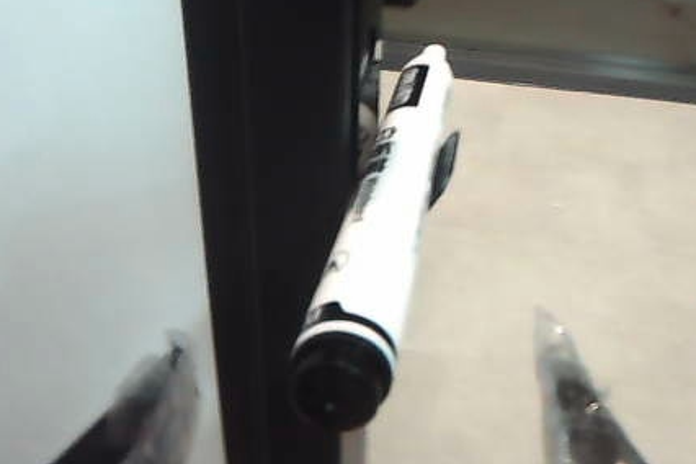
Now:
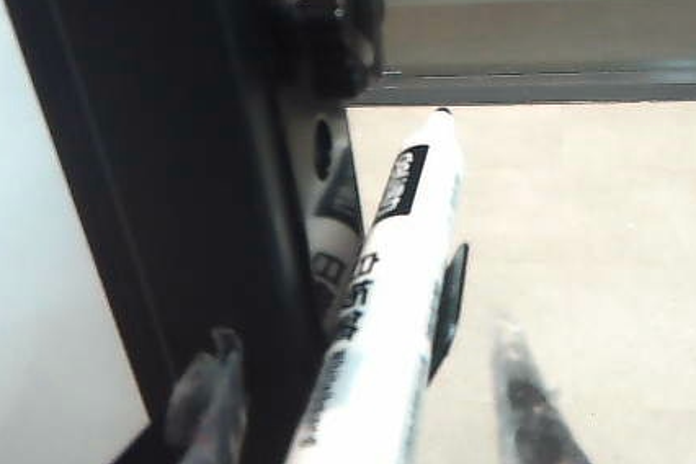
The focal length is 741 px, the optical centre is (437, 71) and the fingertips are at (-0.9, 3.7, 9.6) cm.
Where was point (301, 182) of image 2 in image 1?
[362, 59]
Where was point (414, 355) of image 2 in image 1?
[420, 190]
